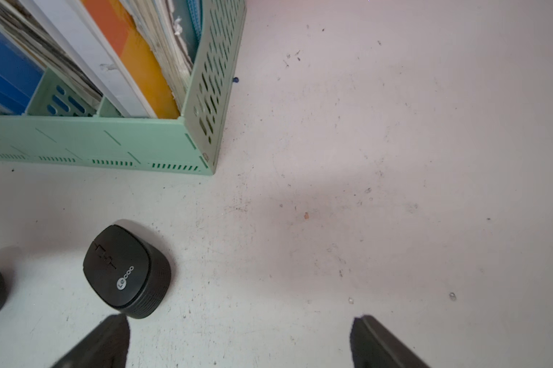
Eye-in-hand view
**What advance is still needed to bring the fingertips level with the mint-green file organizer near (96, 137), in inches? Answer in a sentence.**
The mint-green file organizer near (96, 137) is 6.7 inches ahead.

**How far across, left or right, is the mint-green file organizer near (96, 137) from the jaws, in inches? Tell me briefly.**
Something like 5.7 inches left.

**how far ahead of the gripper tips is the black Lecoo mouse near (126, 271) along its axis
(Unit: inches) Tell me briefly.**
The black Lecoo mouse near (126, 271): 4.0 inches.

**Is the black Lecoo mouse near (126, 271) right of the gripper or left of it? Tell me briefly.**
Left, as far as I can tell.

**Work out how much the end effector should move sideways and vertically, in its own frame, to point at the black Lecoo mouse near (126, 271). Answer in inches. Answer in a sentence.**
To center the black Lecoo mouse near (126, 271) on the tool axis, the gripper moves 4.2 inches left and 2.7 inches down.

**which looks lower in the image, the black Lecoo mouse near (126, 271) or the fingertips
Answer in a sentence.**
In the image, the fingertips appear lower than the black Lecoo mouse near (126, 271).

